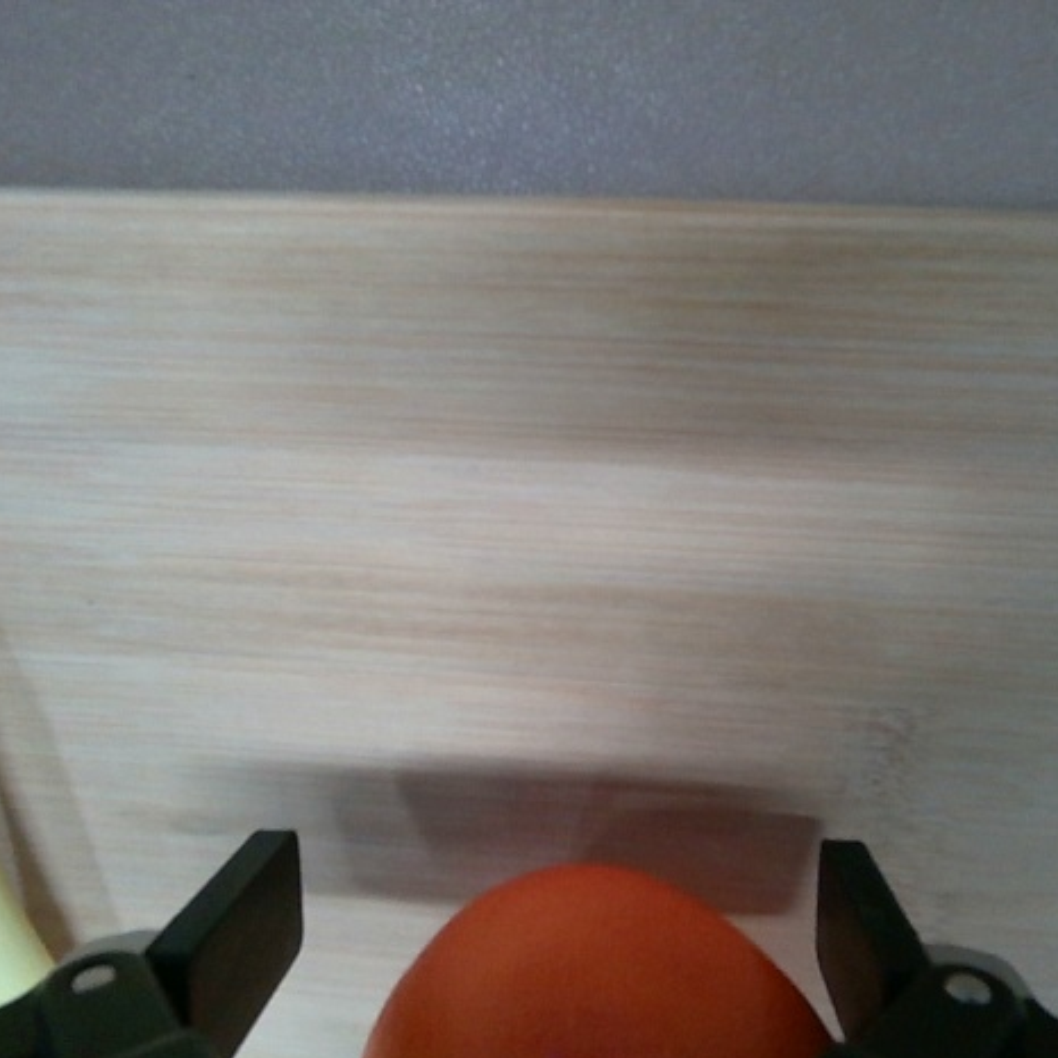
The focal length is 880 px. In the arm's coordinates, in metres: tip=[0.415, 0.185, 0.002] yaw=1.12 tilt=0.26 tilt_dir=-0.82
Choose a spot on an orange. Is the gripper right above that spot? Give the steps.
Orange: pixel (580, 977)
Going straight down, the gripper lands at: (560, 887)
Offset right in the picture ≈ 0.010 m
Offset up in the picture ≈ 0.015 m (measured parallel to the ground, though from here the point appears below the landing spot)
Picture right, in the arm's axes = (cos(yaw), sin(yaw)) = (cos(1.12), sin(1.12)) = (0.436, 0.900)
Picture up, in the arm's axes = (-sin(yaw), cos(yaw)) = (-0.900, 0.436)
Move = offset right × picture right + offset up × picture up = 0.010 × (0.436, 0.900) + 0.015 × (-0.900, 0.436) = (-0.009, 0.016) m
Goal = tip + move = (0.415, 0.185) + (-0.009, 0.016) = (0.406, 0.201) m
Distance to move = √((-0.009)² + 0.016²) = 0.018 m
Lined up (within 0.02 m)? 0.018 < 0.02, so yes
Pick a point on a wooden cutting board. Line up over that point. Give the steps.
Wooden cutting board: pixel (464, 543)
Going straight down, the gripper lands at: (560, 887)
Offset right in the picture ≈ -0.011 m
Offset up in the picture ≈ 0.070 m
Picture right, in the arm's axes = (cos(yaw), sin(yaw)) = (cos(1.12), sin(1.12)) = (0.436, 0.900)
Picture up, in the arm's axes = (-sin(yaw), cos(yaw)) = (-0.900, 0.436)
Move = offset right × picture right + offset up × picture up = -0.011 × (0.436, 0.900) + 0.070 × (-0.900, 0.436) = (-0.068, 0.021) m
Goal = tip + move = (0.415, 0.185) + (-0.068, 0.021) = (0.347, 0.206) m
Distance to move = √((-0.068)² + 0.021²) = 0.071 m
Lined up already (within 0.02 m)? 0.071 ≥ 0.02, so no
